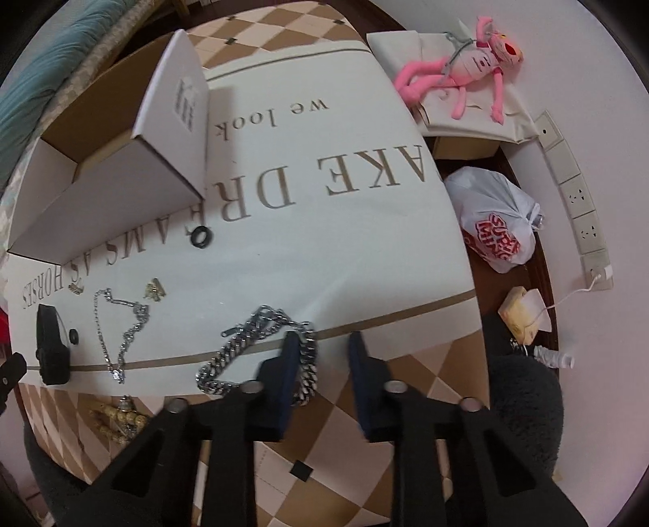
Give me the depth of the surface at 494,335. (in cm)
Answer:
The surface at 494,335 has a depth from the camera of 52.6cm.
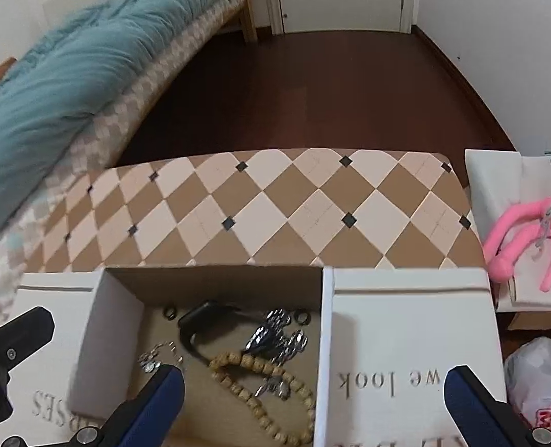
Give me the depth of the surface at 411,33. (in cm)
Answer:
The surface at 411,33 has a depth from the camera of 177.7cm.
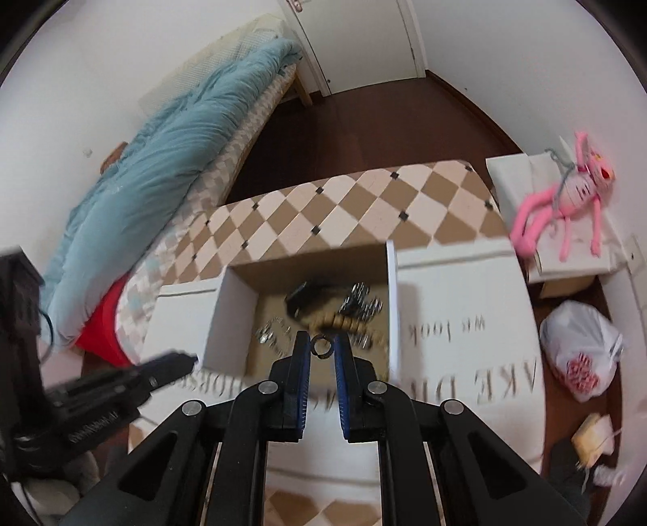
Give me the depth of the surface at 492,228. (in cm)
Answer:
The surface at 492,228 has a depth from the camera of 24.8cm.
